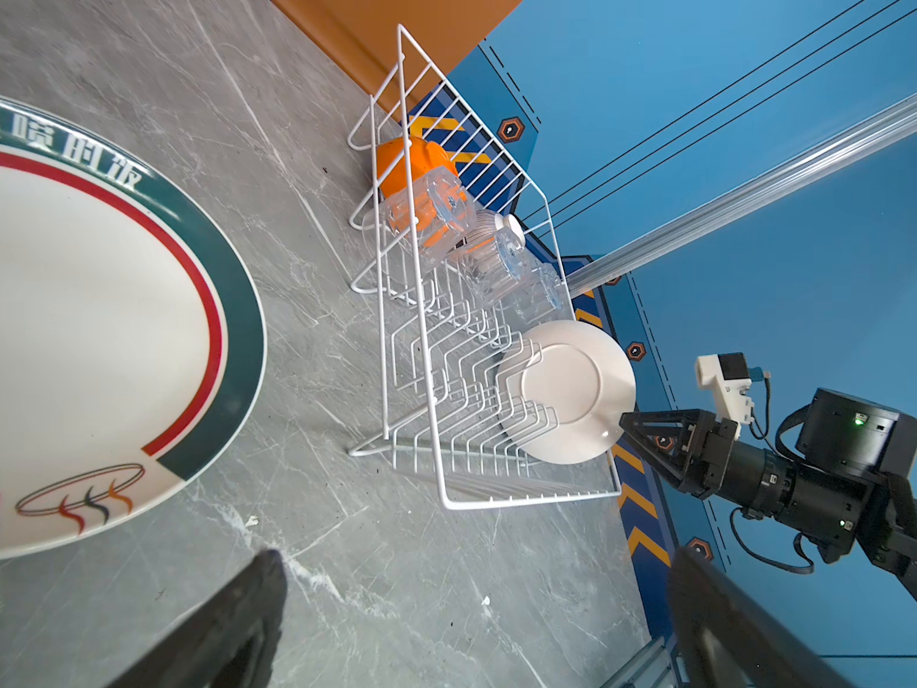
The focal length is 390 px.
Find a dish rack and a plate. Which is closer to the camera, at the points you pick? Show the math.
Dish rack: at (457, 442), depth ≈ 43.8 cm
Plate: at (101, 344), depth ≈ 21.4 cm
Compare the depths: 21.4 < 43.8
Closer to the camera: plate
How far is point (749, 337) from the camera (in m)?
0.792
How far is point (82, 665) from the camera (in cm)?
17.8
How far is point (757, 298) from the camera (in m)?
0.802
